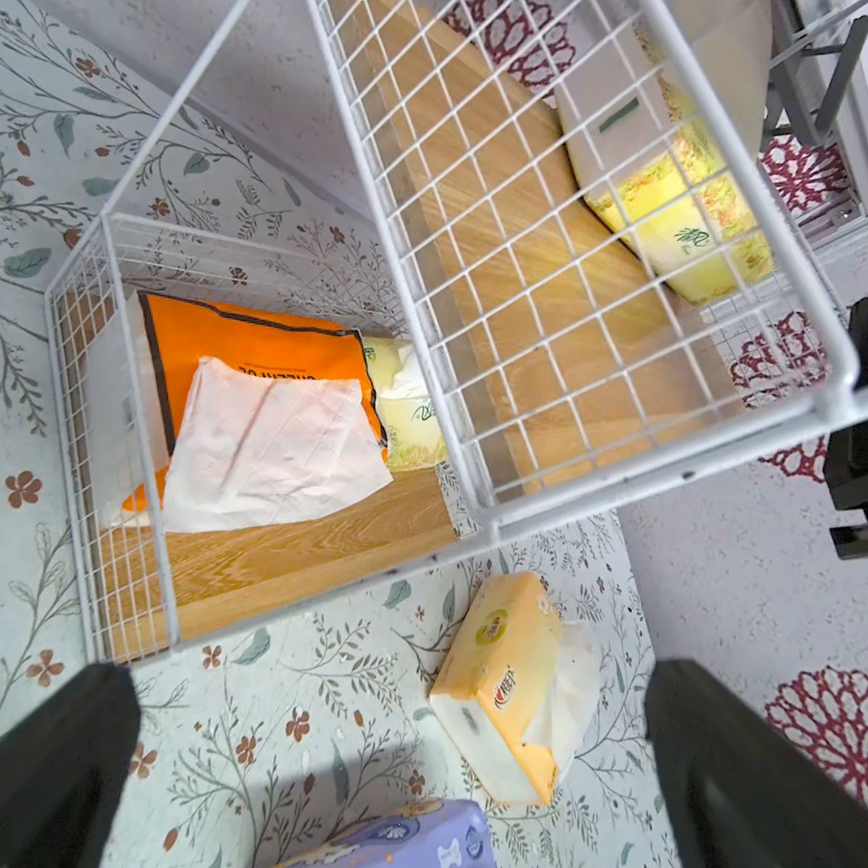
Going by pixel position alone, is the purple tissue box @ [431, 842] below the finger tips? yes
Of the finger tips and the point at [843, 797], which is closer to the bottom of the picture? the point at [843, 797]
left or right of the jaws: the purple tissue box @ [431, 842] right
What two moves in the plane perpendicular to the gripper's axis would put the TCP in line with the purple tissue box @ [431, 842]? right: 0.6 in and down: 10.2 in
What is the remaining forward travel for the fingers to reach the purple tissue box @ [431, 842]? around 4.0 in
